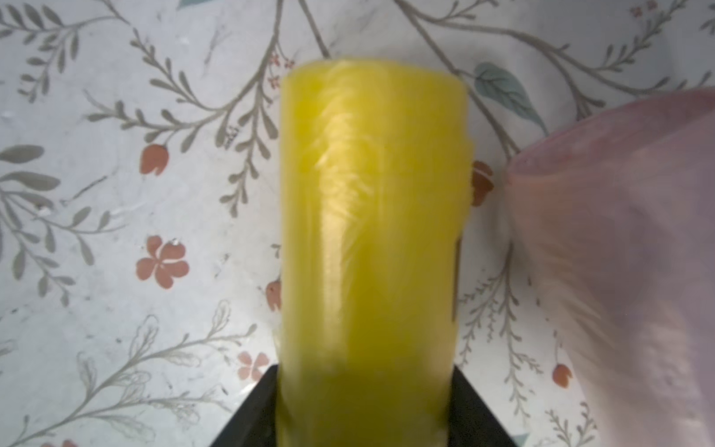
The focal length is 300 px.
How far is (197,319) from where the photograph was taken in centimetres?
10.3

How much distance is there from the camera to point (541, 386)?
115 millimetres

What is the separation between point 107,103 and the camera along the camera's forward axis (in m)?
0.088

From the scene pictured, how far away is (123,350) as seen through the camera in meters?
0.103

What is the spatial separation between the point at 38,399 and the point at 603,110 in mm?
212

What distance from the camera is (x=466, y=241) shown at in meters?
0.102

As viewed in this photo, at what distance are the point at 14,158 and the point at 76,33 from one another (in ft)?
0.133

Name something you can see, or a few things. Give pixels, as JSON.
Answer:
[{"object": "pink roll", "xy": [652, 267]}]

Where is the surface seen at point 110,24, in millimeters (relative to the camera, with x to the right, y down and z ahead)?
(-71, -54, 84)

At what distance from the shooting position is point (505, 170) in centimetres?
9.8

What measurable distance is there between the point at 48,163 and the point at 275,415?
0.098 metres

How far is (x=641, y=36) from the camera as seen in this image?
0.093 m

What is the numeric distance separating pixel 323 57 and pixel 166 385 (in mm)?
116

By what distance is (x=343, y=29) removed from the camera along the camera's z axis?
0.088m

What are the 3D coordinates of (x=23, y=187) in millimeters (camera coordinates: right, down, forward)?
(-102, -11, 91)
